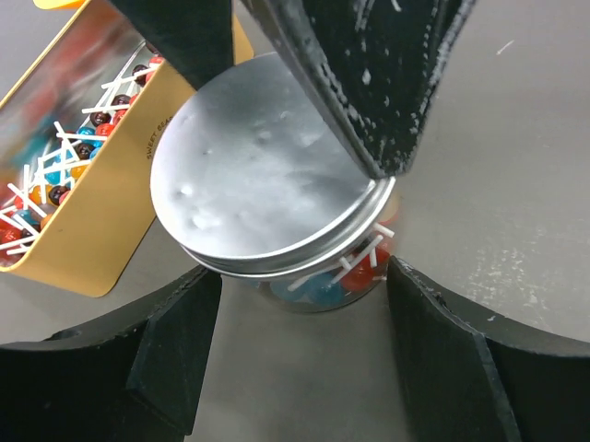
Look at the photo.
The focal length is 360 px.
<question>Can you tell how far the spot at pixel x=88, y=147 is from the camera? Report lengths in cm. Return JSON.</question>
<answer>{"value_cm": 23.8}</answer>
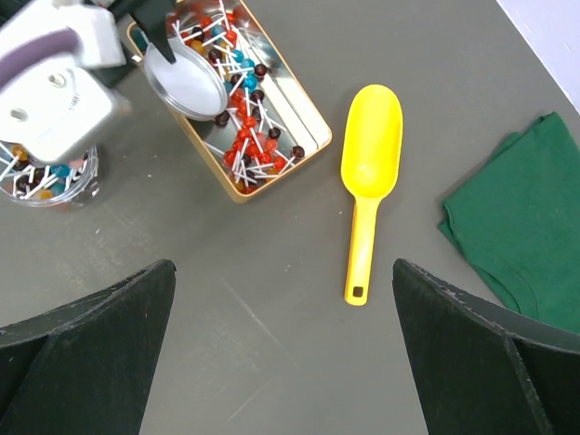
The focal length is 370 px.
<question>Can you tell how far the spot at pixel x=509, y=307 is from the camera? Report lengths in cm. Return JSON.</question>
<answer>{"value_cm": 43.8}</answer>
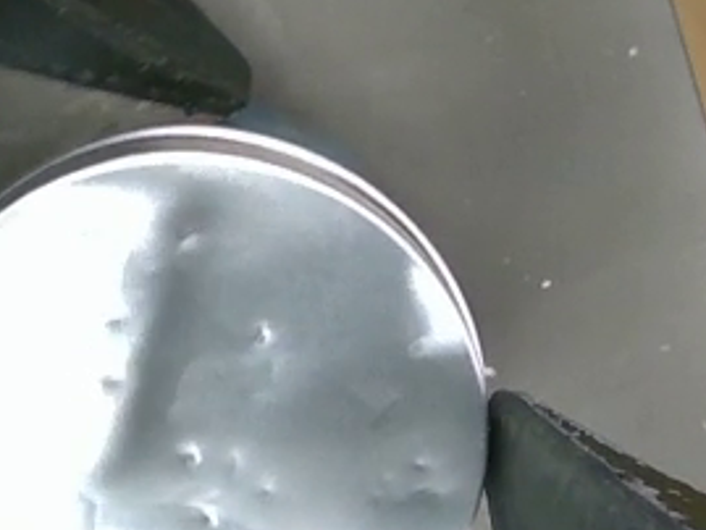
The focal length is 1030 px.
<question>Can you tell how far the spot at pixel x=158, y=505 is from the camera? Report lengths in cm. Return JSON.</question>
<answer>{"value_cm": 14.0}</answer>
